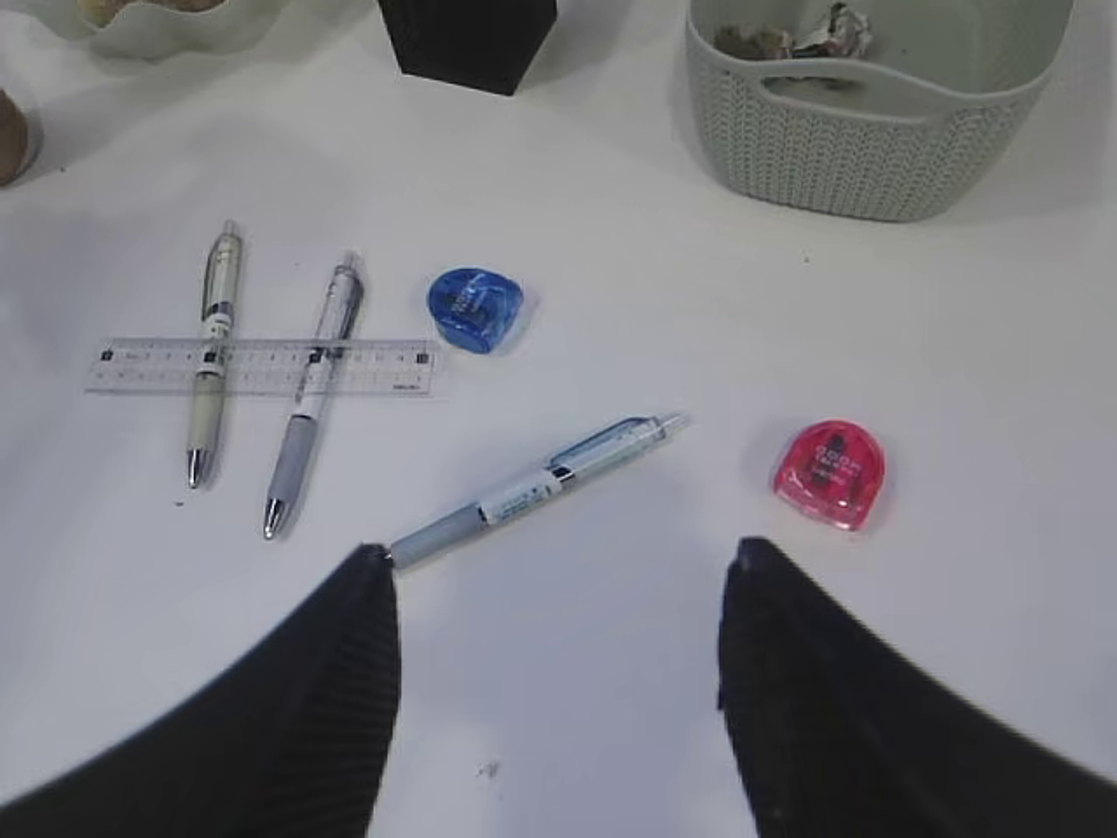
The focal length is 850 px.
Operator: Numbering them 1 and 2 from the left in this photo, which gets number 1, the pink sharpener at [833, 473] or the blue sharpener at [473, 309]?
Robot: The blue sharpener.
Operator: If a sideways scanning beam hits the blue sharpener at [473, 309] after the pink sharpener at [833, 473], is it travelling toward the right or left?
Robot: Left.
